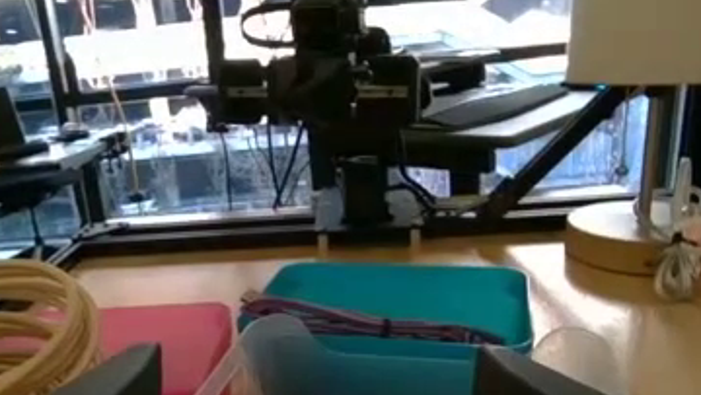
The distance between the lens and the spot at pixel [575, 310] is 56.3 centimetres.
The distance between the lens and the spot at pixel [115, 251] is 78.0 centimetres.
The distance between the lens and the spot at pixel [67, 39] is 348.7 centimetres.
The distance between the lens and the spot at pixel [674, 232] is 60.3 centimetres.
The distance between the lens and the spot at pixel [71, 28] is 347.3 centimetres.
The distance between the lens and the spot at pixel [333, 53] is 59.1 centimetres.
